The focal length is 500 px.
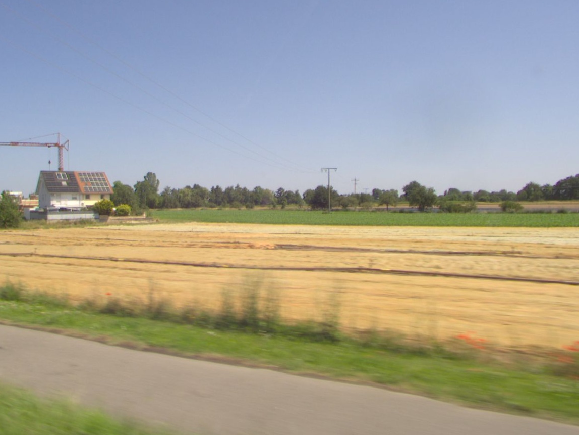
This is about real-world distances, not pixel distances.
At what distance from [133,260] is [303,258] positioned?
775 cm

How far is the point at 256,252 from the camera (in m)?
26.8

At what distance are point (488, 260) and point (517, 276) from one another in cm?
617

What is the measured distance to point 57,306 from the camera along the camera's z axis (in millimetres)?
9870

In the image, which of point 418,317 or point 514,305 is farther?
point 514,305

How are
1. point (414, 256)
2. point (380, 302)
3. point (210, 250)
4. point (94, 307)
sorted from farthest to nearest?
point (210, 250) > point (414, 256) > point (380, 302) > point (94, 307)

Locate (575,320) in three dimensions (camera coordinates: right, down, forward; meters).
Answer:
(5.38, 1.89, 10.28)

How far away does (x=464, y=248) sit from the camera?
29.6 meters

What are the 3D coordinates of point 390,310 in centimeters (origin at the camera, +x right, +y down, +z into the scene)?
(210, 191, 1099)

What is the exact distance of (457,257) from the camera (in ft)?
77.9

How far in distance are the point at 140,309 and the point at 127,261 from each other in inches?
541

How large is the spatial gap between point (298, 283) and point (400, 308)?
4189 millimetres

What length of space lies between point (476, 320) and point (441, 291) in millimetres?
2985

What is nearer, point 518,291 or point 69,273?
point 518,291

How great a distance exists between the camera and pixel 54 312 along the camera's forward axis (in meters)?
9.00

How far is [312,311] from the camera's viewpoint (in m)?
10.4

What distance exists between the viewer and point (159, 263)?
21.2 metres

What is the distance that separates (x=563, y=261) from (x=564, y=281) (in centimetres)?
674

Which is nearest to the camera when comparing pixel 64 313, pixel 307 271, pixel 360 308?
pixel 64 313

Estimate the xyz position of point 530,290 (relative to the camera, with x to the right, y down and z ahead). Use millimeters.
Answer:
(6203, 1839, 13931)

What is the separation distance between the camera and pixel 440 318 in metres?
9.99

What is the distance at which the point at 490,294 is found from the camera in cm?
1297

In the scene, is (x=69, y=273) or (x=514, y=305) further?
(x=69, y=273)
